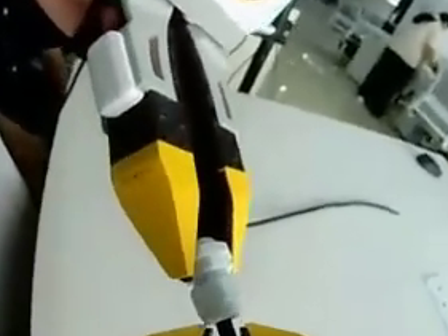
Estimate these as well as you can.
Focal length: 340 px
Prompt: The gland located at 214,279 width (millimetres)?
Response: ~15 millimetres.

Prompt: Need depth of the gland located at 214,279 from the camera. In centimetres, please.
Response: ~11.3 centimetres.

